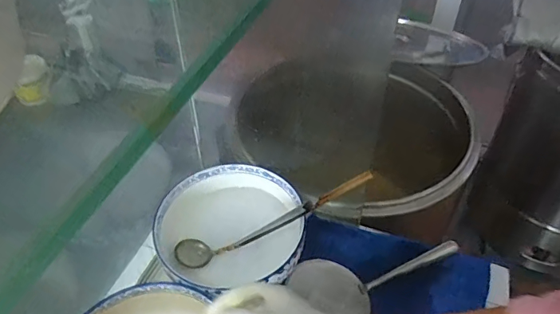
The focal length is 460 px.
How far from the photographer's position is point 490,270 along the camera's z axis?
0.731 meters

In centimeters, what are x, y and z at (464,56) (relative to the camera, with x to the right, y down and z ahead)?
(47.8, -26.1, 118.3)

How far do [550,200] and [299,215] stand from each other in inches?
44.20

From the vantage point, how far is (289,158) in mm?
1006

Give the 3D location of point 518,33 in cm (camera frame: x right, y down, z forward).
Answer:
(61.5, -31.9, 117.6)

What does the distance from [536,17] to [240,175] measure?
3.063 ft

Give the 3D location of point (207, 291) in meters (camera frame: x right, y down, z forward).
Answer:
(-0.098, 0.182, 0.617)

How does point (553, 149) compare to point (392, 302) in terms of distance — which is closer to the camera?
point (392, 302)

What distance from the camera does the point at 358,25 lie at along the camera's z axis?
54.47 inches

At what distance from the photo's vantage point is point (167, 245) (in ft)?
2.317

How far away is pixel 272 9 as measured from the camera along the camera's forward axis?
4.743ft

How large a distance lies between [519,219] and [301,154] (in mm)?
811

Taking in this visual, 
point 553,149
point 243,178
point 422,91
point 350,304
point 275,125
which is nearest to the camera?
point 350,304

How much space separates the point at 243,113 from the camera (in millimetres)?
972

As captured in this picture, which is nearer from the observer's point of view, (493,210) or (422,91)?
(422,91)

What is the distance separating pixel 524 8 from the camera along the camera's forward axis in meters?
1.211

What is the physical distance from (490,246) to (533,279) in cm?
15.3

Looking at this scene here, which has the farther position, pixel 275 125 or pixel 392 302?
pixel 275 125

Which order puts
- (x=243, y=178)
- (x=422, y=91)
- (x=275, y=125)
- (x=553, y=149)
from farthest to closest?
(x=553, y=149), (x=422, y=91), (x=275, y=125), (x=243, y=178)

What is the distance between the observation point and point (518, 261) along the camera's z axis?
1.440 meters

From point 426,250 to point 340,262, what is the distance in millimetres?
144

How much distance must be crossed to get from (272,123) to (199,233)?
33.2 centimetres

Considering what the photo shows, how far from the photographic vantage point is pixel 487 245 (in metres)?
1.488
